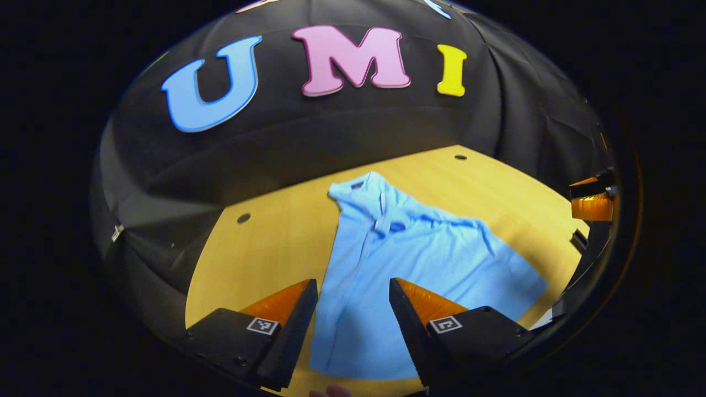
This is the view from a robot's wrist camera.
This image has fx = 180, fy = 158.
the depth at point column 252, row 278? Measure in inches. 11.5
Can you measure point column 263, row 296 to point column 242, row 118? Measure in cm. 50.3
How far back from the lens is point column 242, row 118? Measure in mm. 376
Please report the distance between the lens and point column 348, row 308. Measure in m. 0.215
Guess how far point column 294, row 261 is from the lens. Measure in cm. 32.3
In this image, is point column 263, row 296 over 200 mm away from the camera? Yes.
